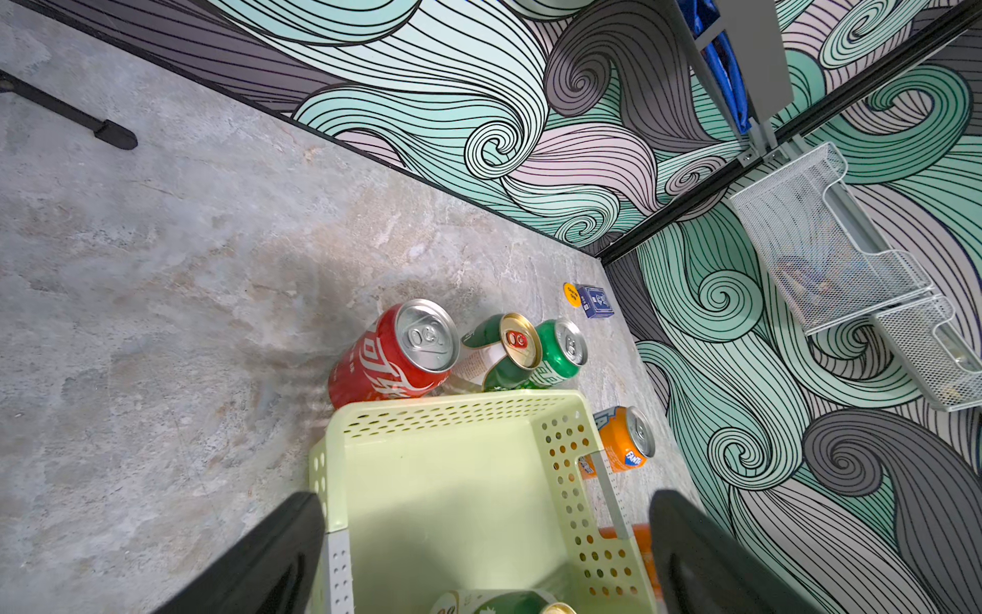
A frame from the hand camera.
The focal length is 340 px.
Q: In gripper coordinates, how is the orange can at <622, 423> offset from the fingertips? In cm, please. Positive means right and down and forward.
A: [+15.2, +18.5, +22.5]
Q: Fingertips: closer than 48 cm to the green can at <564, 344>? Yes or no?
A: Yes.
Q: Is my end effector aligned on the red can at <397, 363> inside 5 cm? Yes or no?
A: No.
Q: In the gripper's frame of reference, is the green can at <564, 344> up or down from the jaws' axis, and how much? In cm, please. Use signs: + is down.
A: +10.4
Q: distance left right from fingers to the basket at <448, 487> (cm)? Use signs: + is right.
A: -3.5
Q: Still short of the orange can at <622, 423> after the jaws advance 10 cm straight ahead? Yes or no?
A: Yes.
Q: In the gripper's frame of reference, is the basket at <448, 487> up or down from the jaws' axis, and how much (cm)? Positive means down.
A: +19.9
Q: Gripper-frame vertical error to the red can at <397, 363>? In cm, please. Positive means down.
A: +4.4
